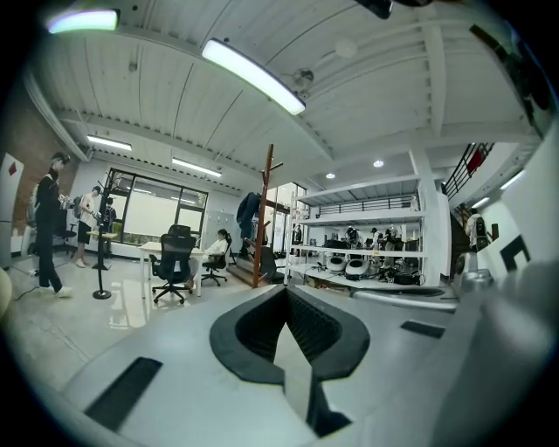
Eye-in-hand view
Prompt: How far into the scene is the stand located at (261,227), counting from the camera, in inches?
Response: 28.9 in from the camera.

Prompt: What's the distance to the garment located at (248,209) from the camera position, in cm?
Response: Approximately 70.7 cm.

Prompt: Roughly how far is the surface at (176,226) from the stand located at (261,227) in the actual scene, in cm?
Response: Close to 154.1 cm.

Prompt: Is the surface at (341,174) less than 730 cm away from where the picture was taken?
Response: yes

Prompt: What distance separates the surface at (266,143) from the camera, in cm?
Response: Depth: 228.7 cm.

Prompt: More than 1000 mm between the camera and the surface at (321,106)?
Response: yes

